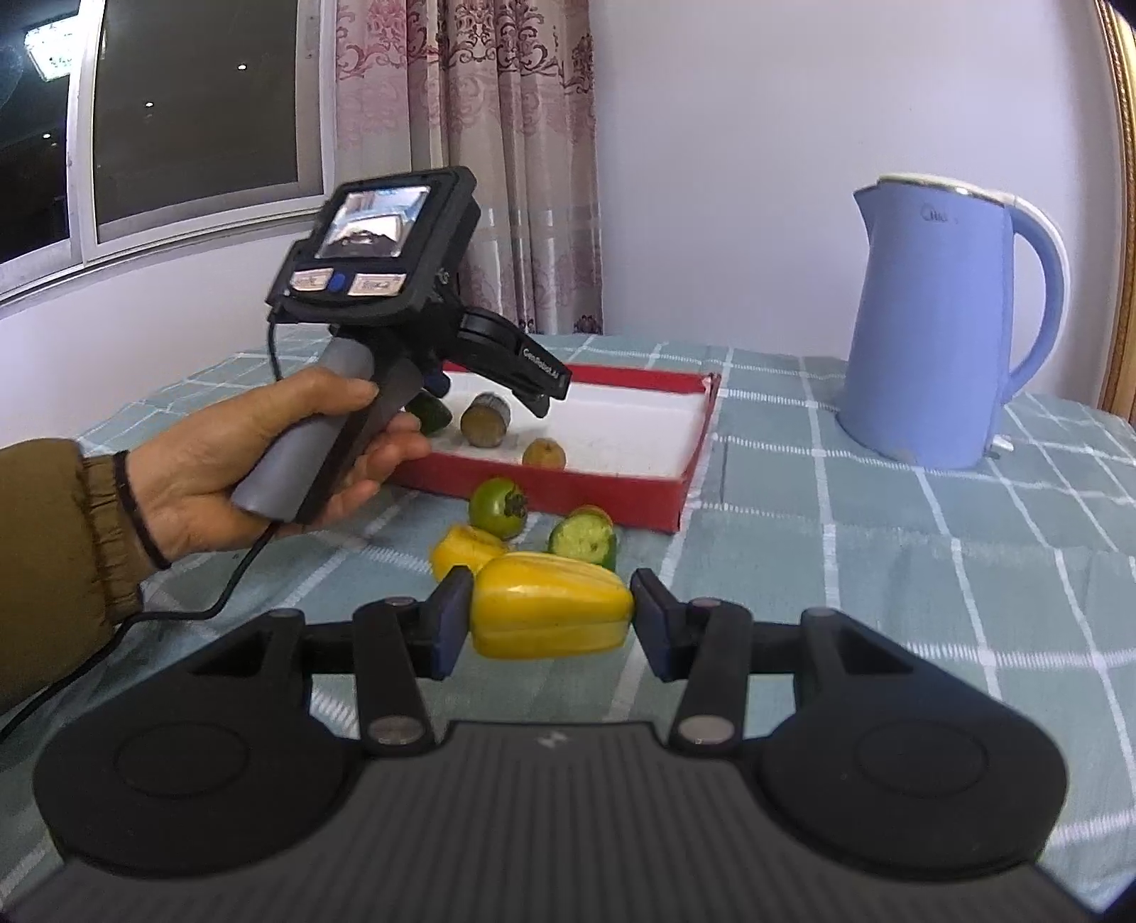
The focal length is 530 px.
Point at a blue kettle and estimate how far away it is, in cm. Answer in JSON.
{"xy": [936, 327], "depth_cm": 31.8}
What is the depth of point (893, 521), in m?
0.29
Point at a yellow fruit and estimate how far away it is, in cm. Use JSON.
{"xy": [550, 614], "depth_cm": 12.1}
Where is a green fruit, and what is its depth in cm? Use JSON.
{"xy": [498, 506], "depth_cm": 29.0}
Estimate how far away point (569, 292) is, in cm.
128.8
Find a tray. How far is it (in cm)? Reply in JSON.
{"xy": [659, 497], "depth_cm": 28.5}
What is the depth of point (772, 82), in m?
0.92
